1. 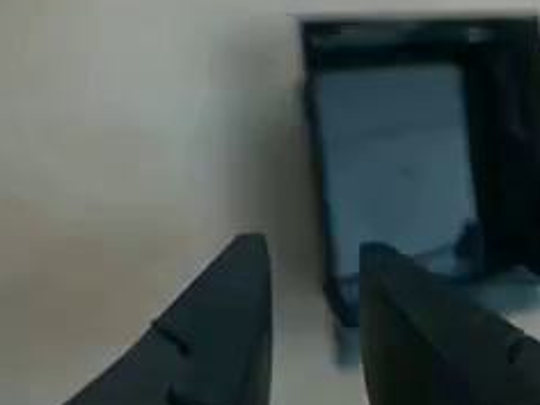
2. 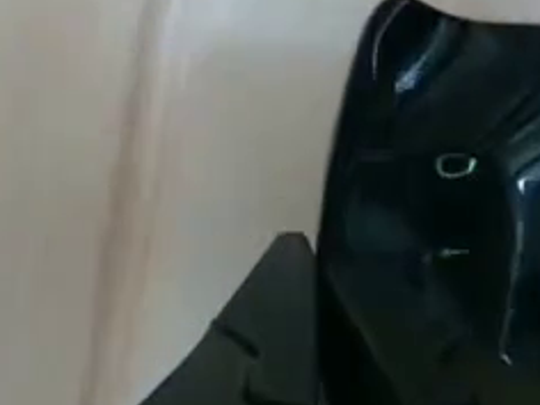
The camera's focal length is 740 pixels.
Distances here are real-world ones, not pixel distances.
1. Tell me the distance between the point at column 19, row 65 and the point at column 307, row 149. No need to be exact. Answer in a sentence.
A straight line from the point at column 19, row 65 to the point at column 307, row 149 would be 63 millimeters long.
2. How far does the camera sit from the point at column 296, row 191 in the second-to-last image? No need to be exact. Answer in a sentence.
The distance from the camera to the point at column 296, row 191 in the second-to-last image is 147 millimeters.
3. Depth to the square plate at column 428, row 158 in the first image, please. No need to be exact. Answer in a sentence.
From the lens, the square plate at column 428, row 158 in the first image is about 159 millimeters away.
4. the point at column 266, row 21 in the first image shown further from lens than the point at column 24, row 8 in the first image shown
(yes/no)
yes
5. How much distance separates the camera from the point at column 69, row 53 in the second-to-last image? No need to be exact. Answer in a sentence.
The distance between the lens and the point at column 69, row 53 in the second-to-last image is 124 millimeters.
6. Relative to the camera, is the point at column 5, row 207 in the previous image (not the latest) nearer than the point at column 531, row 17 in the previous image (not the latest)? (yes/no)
yes
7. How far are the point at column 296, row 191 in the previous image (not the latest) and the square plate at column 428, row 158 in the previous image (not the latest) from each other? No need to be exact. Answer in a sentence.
The estimated distance from the square plate at column 428, row 158 in the previous image (not the latest) to the point at column 296, row 191 in the previous image (not the latest) is 32 millimeters.
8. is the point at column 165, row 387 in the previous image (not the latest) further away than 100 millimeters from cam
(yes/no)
no
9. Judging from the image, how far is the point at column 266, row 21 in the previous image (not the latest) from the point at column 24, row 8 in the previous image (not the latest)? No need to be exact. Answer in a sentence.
The estimated distance from the point at column 24, row 8 in the previous image (not the latest) to the point at column 266, row 21 in the previous image (not the latest) is 46 millimeters.
